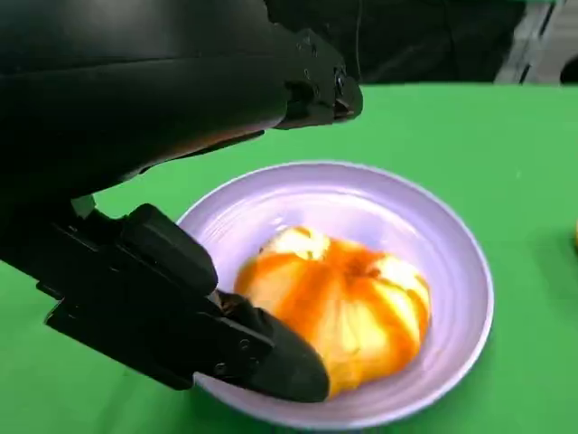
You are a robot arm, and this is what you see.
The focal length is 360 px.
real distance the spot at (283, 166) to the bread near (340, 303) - 14.6 centimeters
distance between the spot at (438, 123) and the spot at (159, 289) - 38.1 centimeters
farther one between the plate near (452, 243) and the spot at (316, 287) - the plate near (452, 243)
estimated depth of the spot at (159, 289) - 9.6 centimeters
